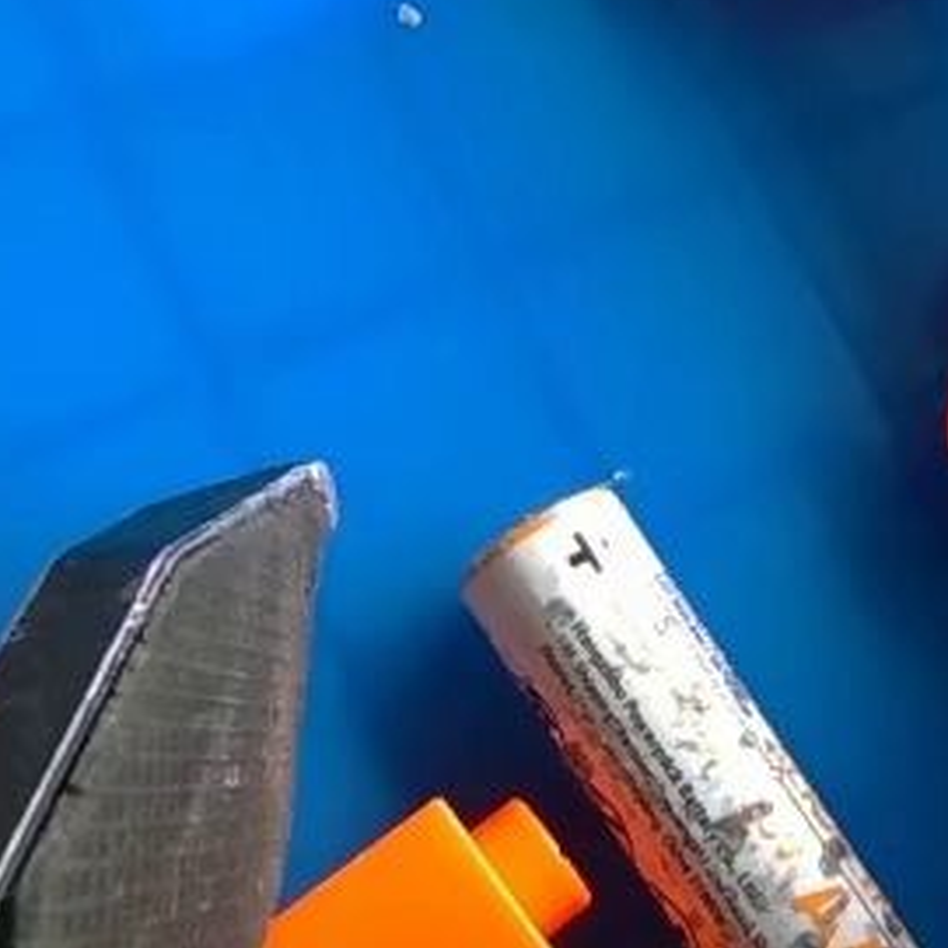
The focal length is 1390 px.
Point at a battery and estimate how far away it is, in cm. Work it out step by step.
Pixel: (771, 900)
Opposite edges: (639, 864), (794, 762)
Size in the image = √((794 - 639)² + (864 - 762)²) = 186 px
Physical size ≈ 1.3 cm
Distance = focal length × physical size / size in the image = 1390 × 1.3 / 186 = 9.7 cm
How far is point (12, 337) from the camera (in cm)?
11.2
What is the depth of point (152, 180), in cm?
11.8
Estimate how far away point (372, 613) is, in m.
0.110
